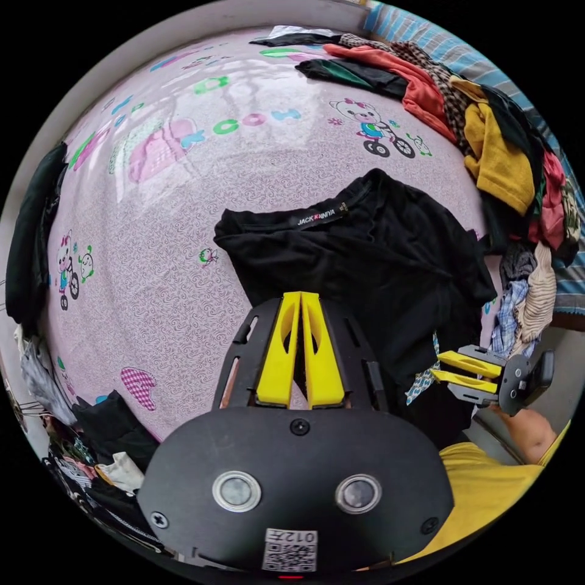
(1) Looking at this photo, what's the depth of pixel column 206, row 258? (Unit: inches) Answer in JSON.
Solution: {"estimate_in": 9.8}
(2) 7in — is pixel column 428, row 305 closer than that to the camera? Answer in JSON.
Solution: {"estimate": false}
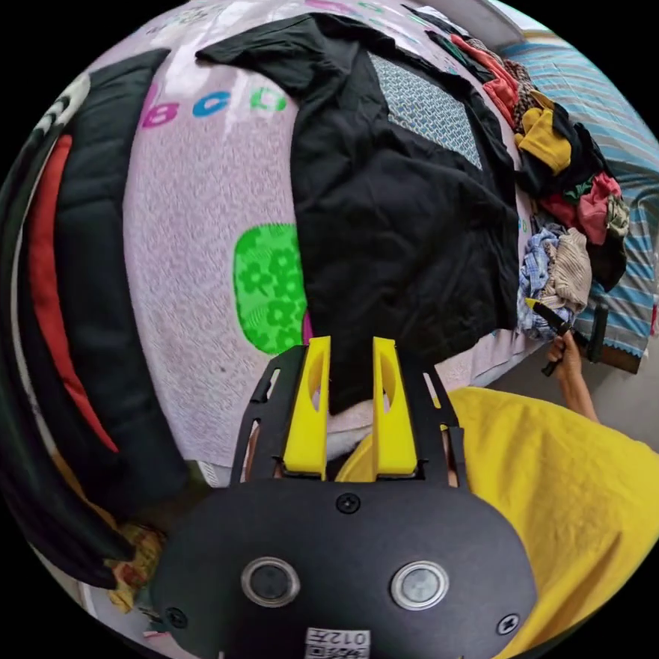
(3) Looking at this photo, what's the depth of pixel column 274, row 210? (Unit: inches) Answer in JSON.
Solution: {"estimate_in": 8.0}
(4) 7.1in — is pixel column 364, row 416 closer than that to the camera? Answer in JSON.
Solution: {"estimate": false}
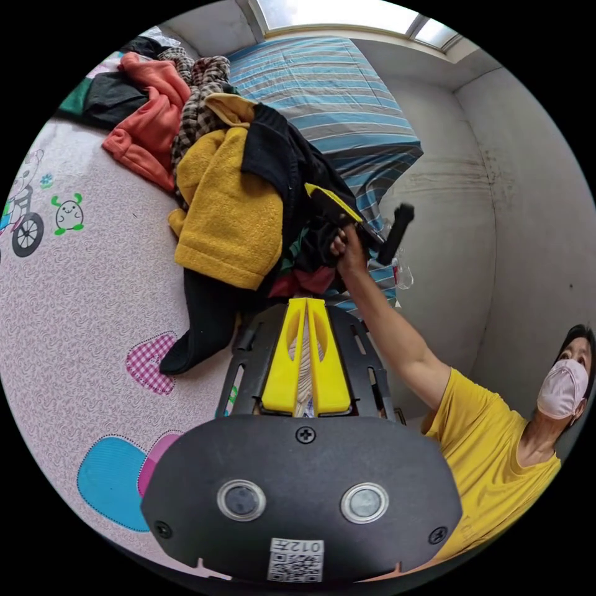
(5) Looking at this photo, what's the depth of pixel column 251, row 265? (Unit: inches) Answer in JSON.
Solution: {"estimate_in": 11.7}
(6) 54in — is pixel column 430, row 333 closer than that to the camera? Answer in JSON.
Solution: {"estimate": false}
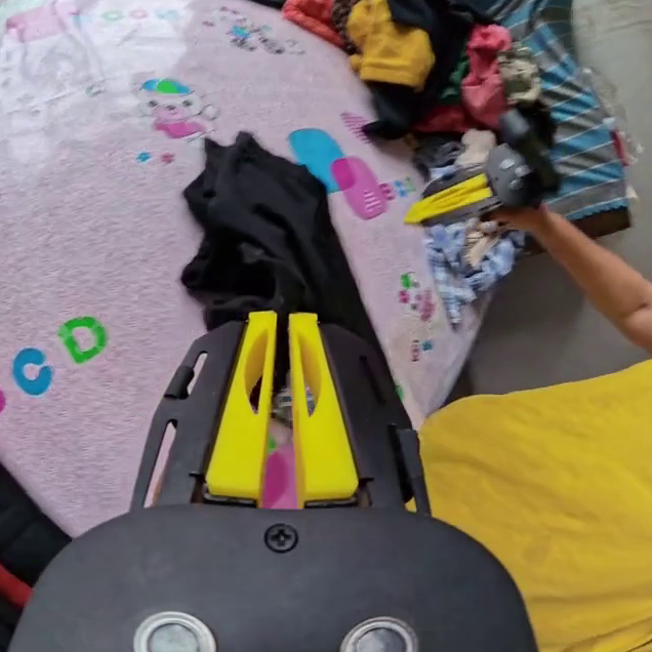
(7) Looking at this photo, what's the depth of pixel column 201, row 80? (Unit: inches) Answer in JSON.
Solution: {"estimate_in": 14.0}
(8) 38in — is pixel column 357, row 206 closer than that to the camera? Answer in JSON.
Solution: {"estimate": true}
